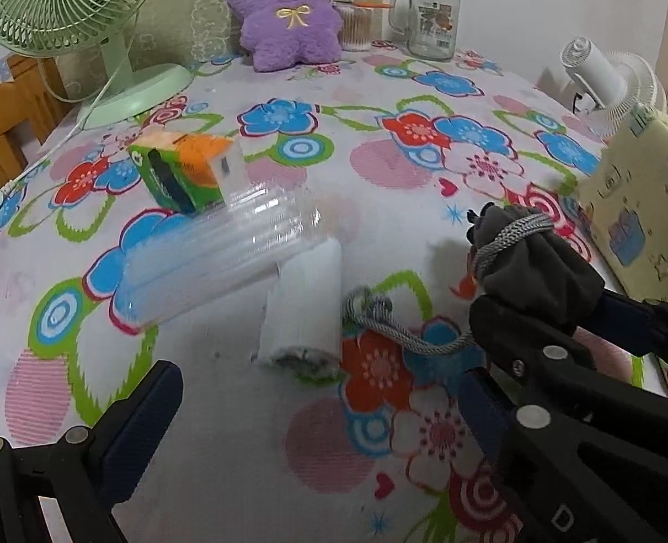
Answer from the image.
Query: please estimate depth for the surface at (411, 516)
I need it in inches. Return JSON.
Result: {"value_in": 3.9}
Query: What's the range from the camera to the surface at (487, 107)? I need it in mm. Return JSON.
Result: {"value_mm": 311}
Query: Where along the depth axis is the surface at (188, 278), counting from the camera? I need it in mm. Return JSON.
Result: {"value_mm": 152}
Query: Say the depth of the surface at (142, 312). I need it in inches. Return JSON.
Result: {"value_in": 5.8}
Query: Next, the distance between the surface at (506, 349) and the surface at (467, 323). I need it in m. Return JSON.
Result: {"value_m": 0.061}
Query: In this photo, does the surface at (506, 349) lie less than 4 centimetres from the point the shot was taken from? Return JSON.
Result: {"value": false}
